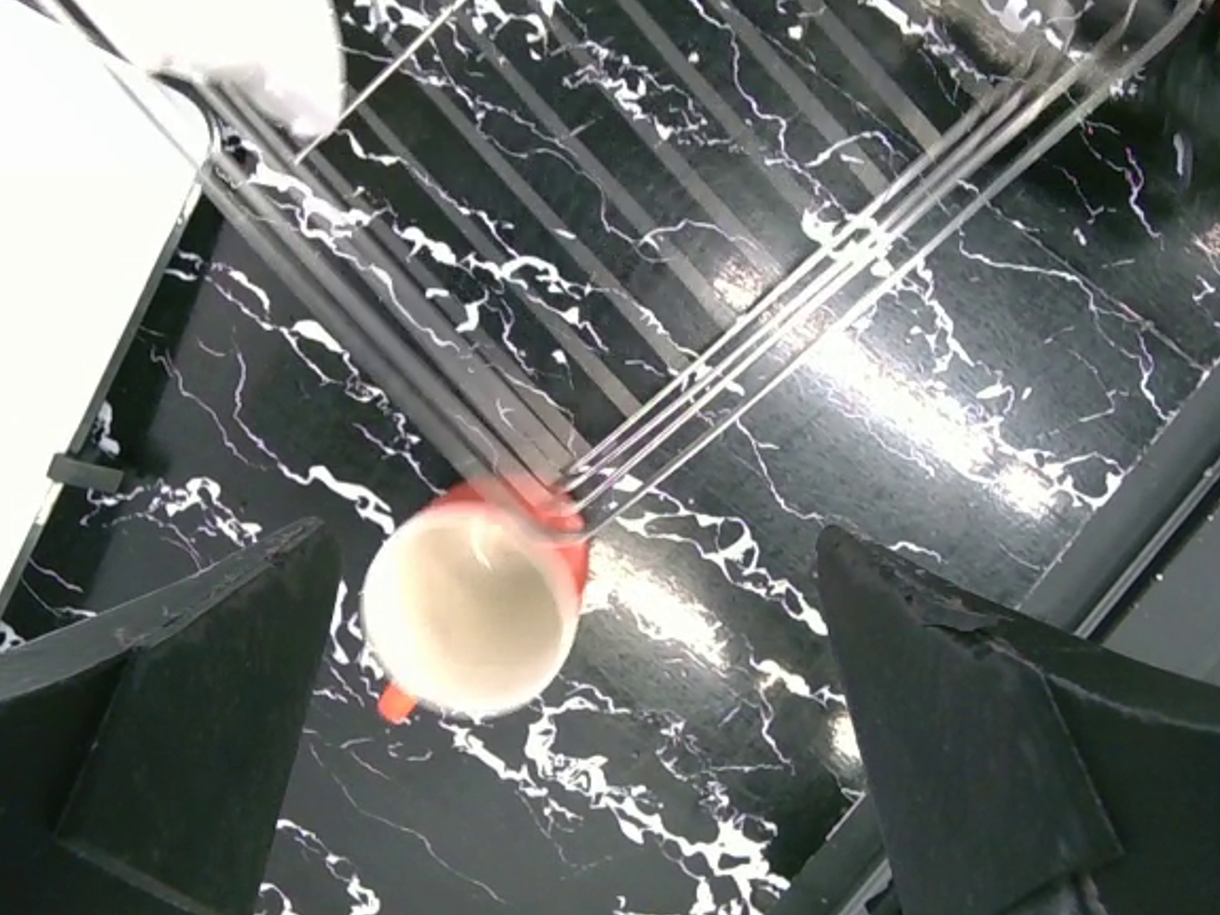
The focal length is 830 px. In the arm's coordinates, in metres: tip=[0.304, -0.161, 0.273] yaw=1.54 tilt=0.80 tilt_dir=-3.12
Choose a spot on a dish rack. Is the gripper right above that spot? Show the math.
Dish rack: pixel (456, 382)
Spot straight below the gripper: (611, 436)
Error right in the picture ≈ -0.077 m
Error up in the picture ≈ 0.026 m
Picture right, in the arm's axes = (cos(yaw), sin(yaw)) = (cos(1.54), sin(1.54)) = (0.031, 1.000)
Picture up, in the arm's axes = (-sin(yaw), cos(yaw)) = (-1.000, 0.031)
Move = error right * picture right + error up * picture up = -0.077 * (0.031, 1.000) + 0.026 * (-1.000, 0.031) = (-0.028, -0.076) m
Goal = tip + move = (0.304, -0.161) + (-0.028, -0.076) = (0.276, -0.237) m
Length of the move = sqrt((-0.028)^2 + (-0.076)^2) = 0.081 m
Lined up (within 0.02 m)? 0.081 >= 0.02, so no
